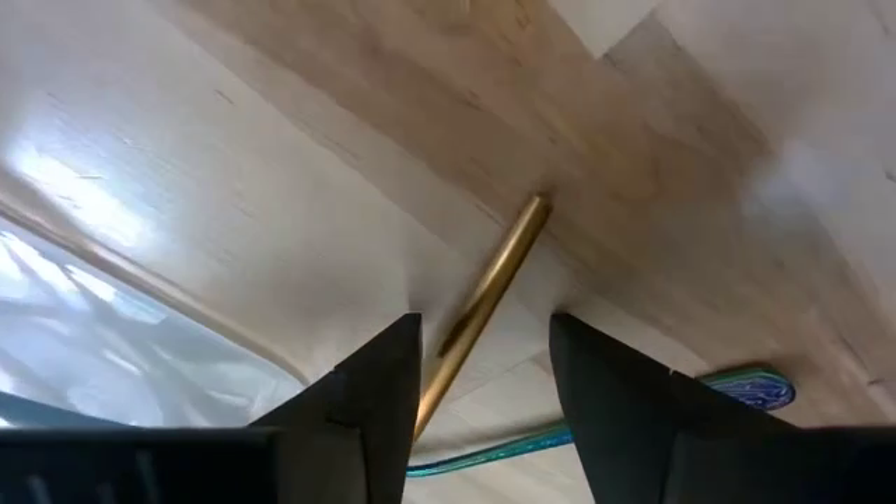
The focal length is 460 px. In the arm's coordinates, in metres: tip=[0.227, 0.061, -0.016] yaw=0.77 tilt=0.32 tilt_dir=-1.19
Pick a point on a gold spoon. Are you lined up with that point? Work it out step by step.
Gold spoon: at (492, 303)
Spot straight below the gripper: (492, 334)
Gap right in the picture ~ 0.000 m
Gap up in the picture ~ 0.014 m
Picture right, in the arm's axes = (cos(yaw), sin(yaw)) = (cos(0.77), sin(0.77)) = (0.718, 0.696)
Picture up, in the arm's axes = (-sin(yaw), cos(yaw)) = (-0.696, 0.718)
Move = gap right * picture right + gap up * picture up = 0.000 * (0.718, 0.696) + 0.014 * (-0.696, 0.718) = (-0.010, 0.010) m
New position = tip + move = (0.227, 0.061) + (-0.010, 0.010) = (0.217, 0.071) m
Length of the move = sqrt((-0.010)**2 + 0.010**2) = 0.014 m
Lined up (within 0.02 m)? 0.014 < 0.02, so yes
